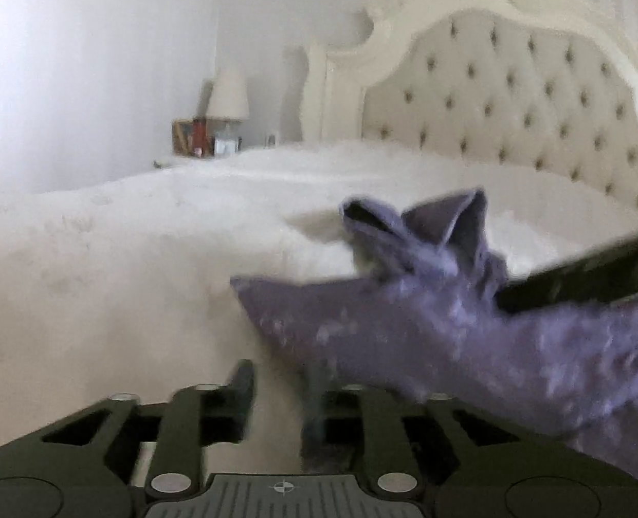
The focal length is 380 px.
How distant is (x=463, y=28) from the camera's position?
1237mm

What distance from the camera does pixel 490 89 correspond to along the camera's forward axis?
126.8cm

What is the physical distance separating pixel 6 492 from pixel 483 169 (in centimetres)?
131.2

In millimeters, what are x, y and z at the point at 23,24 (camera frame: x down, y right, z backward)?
(-836, -970, -835)

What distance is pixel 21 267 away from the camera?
12.14 inches

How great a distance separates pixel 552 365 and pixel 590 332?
0.306ft

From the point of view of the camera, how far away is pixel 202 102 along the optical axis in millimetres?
1771

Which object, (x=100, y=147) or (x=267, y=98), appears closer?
(x=100, y=147)

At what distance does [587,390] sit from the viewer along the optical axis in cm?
22.3

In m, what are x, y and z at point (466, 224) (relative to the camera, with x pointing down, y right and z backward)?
(-0.048, 0.199, -0.491)

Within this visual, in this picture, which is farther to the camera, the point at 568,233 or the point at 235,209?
the point at 568,233

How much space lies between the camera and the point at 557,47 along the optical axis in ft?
3.601

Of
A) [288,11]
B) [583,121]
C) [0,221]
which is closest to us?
[0,221]

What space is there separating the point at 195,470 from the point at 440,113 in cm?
154.0

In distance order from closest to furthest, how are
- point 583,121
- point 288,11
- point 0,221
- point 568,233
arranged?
point 0,221, point 568,233, point 583,121, point 288,11

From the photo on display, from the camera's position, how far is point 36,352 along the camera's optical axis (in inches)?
8.40

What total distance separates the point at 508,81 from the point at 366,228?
3.911ft

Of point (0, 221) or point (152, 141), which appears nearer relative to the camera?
point (0, 221)

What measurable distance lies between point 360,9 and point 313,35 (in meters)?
0.255

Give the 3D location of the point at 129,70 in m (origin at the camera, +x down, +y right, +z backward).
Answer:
(-0.805, -0.766, -1.332)

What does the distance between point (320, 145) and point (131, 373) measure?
3.720 feet

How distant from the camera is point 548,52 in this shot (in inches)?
44.19

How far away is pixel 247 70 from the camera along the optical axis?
5.672 feet
